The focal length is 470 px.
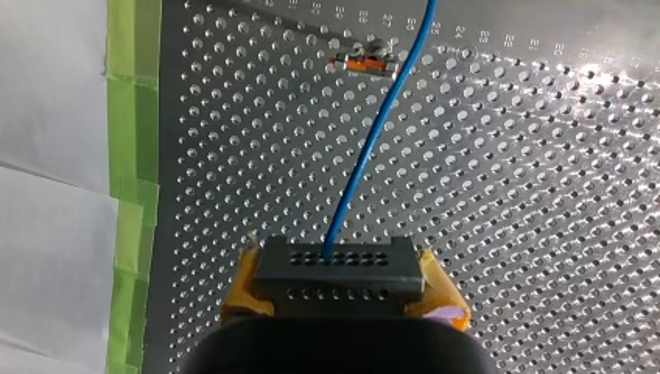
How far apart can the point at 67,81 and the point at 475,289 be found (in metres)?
0.438

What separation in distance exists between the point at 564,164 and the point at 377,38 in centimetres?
19.5

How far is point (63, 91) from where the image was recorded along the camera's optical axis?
448 millimetres

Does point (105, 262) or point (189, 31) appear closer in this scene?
point (189, 31)

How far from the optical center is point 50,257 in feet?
1.720

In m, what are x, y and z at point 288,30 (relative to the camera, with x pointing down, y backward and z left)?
(-0.145, -0.401, 0.037)

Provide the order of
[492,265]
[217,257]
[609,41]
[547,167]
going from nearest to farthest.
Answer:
[609,41]
[547,167]
[492,265]
[217,257]

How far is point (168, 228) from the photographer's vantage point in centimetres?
48.3

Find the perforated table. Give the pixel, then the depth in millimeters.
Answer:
[505, 194], 424 millimeters

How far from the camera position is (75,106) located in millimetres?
451

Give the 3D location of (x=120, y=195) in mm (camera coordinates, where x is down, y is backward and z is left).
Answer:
(-5, -477, 215)

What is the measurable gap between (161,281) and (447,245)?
30.4 cm

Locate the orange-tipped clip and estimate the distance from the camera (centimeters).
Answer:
(363, 63), 24.7 centimeters

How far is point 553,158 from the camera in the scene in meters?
0.409

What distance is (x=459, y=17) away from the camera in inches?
14.97

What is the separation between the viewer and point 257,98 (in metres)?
0.425

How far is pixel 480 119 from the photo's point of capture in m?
0.405

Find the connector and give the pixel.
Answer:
(340, 273)

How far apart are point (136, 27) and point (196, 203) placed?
0.169 m

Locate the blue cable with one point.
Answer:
[374,141]

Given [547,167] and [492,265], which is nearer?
[547,167]
